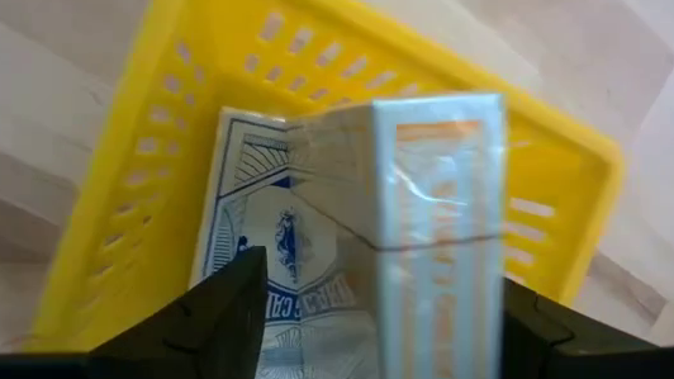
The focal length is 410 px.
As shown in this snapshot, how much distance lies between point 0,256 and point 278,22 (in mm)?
106

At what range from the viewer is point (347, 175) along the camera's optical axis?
65 mm

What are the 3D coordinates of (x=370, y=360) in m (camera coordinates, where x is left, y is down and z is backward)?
(-0.005, 0.026, -0.062)

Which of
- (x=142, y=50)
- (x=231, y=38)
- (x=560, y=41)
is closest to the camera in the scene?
(x=142, y=50)

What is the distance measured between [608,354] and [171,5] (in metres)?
0.08

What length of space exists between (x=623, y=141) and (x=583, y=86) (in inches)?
1.29

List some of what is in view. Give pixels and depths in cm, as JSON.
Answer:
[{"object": "card pack", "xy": [436, 237], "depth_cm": 5.6}]

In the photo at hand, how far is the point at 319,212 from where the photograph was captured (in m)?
0.09

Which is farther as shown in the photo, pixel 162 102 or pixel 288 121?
pixel 288 121

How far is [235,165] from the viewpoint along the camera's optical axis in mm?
112

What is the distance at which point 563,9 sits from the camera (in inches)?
6.44

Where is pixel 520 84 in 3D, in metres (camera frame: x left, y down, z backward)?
(-0.070, -0.040, -0.162)

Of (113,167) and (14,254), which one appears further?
(14,254)

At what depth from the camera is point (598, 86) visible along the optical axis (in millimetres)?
174

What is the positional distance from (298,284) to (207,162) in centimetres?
4.6

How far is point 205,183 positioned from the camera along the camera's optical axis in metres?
0.13

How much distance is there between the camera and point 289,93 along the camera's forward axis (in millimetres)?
126

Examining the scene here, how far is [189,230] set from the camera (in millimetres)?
127
